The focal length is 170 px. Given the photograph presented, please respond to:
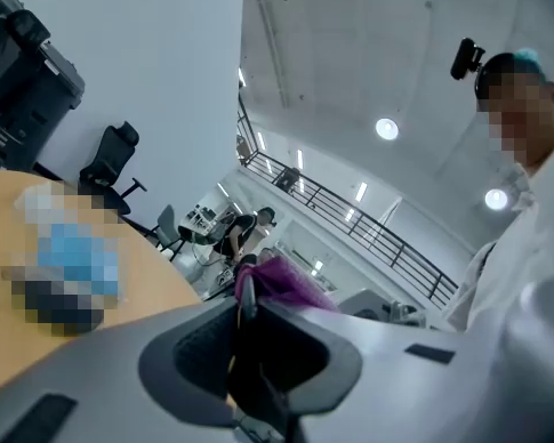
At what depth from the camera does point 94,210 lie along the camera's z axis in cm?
48.3

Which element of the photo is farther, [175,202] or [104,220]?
[175,202]

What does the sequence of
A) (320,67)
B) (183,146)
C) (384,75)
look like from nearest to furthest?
1. (183,146)
2. (384,75)
3. (320,67)

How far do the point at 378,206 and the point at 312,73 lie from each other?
5059 millimetres

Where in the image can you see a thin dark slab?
[249,361]

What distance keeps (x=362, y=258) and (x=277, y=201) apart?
8.434 feet

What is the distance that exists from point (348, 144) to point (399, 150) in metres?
1.518

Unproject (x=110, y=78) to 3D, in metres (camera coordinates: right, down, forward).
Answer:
(-1.542, -1.400, 0.859)

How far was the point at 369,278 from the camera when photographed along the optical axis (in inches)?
146.79

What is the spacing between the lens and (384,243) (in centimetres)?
409.5

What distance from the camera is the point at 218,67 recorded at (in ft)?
5.561

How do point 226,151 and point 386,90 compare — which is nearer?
point 226,151

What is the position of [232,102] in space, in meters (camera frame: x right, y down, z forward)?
(-0.631, -1.848, 2.253)

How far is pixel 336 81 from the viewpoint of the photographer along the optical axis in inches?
164.08

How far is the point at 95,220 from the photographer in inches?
17.70

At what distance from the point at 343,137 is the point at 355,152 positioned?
0.657 meters

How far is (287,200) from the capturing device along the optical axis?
4583mm

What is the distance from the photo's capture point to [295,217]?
445.7 centimetres
